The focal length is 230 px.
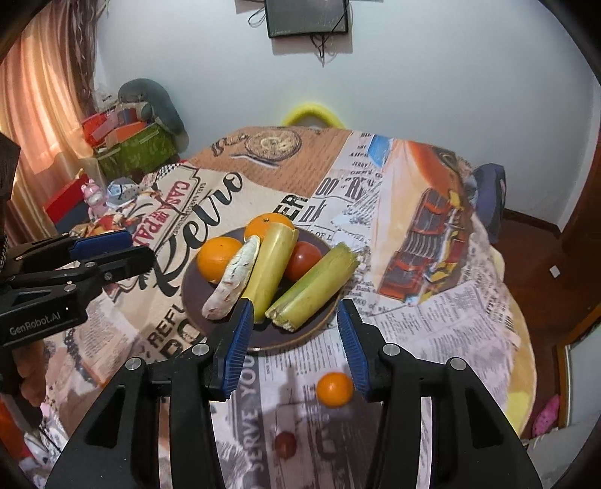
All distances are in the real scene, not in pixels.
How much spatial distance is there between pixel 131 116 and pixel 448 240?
1.702 meters

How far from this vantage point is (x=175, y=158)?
4.936ft

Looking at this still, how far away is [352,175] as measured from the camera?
0.423m

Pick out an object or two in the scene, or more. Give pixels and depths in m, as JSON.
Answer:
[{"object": "small orange", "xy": [334, 389], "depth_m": 0.173}, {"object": "red tomato", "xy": [304, 260], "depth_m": 0.255}, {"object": "dark red fruit", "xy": [285, 444], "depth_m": 0.147}, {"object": "dark plate", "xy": [195, 301], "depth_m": 0.253}, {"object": "yellow-green stalk", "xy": [270, 267], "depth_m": 0.231}]

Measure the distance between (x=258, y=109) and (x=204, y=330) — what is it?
1309mm

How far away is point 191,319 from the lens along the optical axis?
227mm

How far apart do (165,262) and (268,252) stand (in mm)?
188

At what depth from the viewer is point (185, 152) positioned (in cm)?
148.6

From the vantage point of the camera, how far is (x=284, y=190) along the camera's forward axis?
422 millimetres

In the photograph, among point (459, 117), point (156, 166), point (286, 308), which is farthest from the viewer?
point (156, 166)

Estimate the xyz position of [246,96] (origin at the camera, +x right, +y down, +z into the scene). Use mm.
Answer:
(-274, -884, 1116)

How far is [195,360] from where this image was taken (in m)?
0.069

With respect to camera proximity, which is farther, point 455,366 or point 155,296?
point 155,296

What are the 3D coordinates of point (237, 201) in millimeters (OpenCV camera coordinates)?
(-101, -87, 405)

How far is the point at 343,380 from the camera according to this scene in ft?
0.587

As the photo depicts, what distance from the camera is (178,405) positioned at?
4.9 cm

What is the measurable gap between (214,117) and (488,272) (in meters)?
1.543

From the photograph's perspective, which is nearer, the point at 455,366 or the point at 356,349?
the point at 455,366
